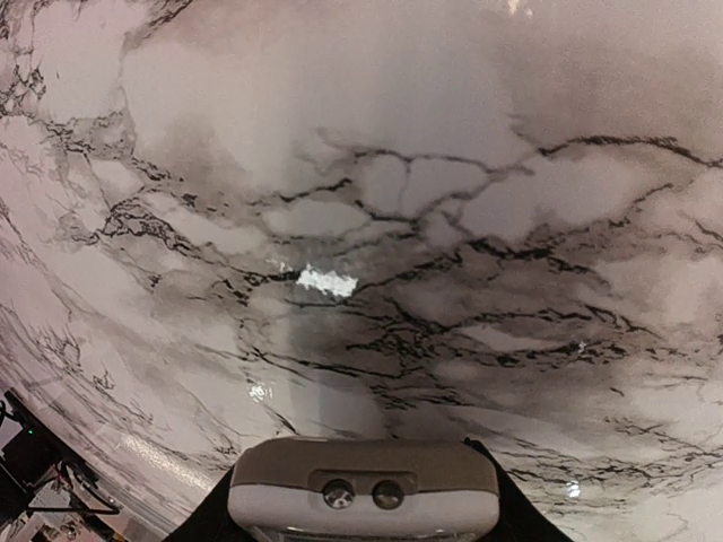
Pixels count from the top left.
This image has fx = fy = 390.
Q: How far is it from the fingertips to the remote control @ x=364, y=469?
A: 1.5 inches
